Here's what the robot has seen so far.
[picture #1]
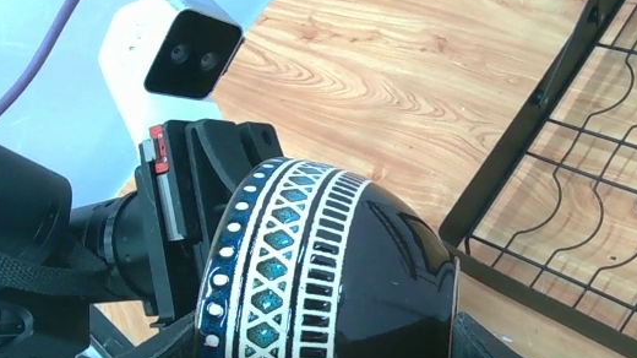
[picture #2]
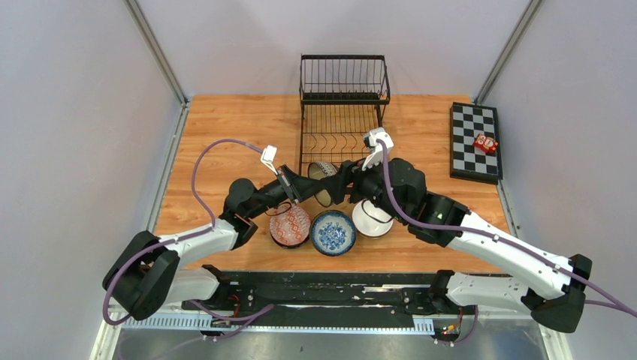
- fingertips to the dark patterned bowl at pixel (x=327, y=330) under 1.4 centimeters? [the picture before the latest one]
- no
